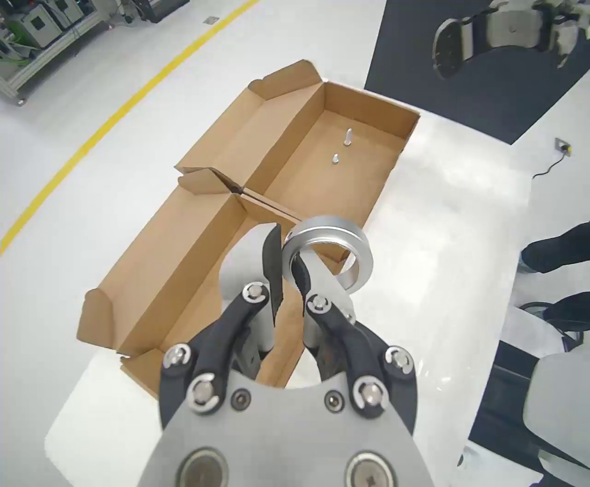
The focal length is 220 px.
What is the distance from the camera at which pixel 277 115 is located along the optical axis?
48.7 cm

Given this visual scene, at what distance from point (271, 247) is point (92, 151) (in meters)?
1.991

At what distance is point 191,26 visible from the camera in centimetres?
188.0

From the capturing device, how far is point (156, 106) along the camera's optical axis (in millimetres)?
1543

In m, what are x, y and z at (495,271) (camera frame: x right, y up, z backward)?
(0.376, -0.044, -0.379)

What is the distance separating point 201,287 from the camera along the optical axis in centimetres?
40.1

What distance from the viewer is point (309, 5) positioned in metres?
1.951

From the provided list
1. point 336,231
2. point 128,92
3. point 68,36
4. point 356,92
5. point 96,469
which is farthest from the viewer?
point 68,36

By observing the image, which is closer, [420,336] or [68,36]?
[420,336]

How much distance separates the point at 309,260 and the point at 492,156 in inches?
23.76

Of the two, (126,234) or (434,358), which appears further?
(126,234)

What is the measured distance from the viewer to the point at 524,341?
62.4cm

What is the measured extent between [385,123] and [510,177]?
0.292m

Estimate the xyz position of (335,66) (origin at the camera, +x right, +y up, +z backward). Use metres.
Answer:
(0.370, 1.386, -1.633)

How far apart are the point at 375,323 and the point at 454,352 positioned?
0.435ft

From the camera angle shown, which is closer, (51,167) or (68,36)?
(51,167)

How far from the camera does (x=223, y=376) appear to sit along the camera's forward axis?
63mm

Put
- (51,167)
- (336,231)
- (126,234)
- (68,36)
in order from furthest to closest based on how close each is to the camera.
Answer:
1. (68,36)
2. (51,167)
3. (126,234)
4. (336,231)

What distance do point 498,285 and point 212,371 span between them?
1.645 ft

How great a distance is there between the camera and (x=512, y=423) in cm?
55.6

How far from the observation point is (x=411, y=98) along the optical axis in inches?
40.05

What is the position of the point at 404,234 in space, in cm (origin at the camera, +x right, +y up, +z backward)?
(22.0, 2.4, -41.1)

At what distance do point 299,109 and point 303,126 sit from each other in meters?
0.041
